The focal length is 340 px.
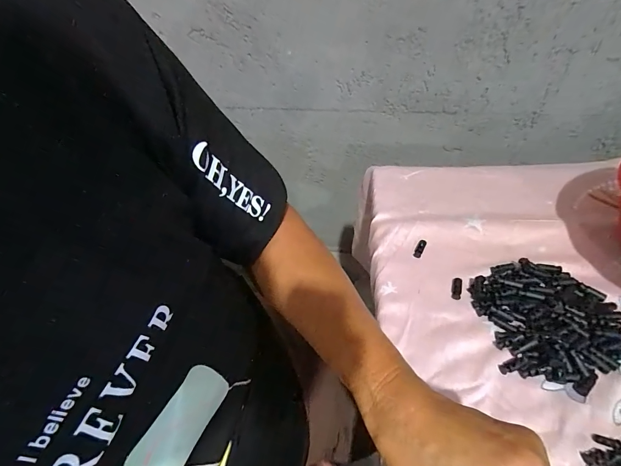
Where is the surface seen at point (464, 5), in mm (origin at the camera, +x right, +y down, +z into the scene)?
(268, -397, 590)

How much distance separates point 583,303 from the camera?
34.7cm

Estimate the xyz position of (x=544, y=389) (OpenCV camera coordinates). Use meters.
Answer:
(0.211, 0.141, 0.305)

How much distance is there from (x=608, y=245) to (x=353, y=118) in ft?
1.723

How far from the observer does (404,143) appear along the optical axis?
81.0cm

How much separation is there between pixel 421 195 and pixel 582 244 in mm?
199

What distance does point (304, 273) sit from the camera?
298mm

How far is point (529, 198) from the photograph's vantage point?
46.7 cm

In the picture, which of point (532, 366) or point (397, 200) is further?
point (397, 200)

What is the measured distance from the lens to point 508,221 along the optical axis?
439 mm

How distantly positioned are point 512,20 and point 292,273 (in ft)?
2.062

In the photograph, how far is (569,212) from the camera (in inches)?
17.67

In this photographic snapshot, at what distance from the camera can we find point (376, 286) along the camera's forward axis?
1.285 feet

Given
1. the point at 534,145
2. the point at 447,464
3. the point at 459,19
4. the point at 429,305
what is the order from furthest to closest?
the point at 534,145 > the point at 459,19 > the point at 429,305 > the point at 447,464

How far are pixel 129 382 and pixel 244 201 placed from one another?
15.3 centimetres

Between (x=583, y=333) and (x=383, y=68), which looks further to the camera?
(x=383, y=68)

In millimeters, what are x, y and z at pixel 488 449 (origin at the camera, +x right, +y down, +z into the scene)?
(92, 112, 175)

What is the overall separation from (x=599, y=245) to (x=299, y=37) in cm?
59.8

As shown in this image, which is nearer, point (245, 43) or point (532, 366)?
point (532, 366)

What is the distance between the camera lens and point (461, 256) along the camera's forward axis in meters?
0.409

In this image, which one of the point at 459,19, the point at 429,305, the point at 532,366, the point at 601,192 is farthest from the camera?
the point at 459,19

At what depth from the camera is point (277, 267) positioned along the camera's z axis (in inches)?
12.25

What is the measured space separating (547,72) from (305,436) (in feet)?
2.467
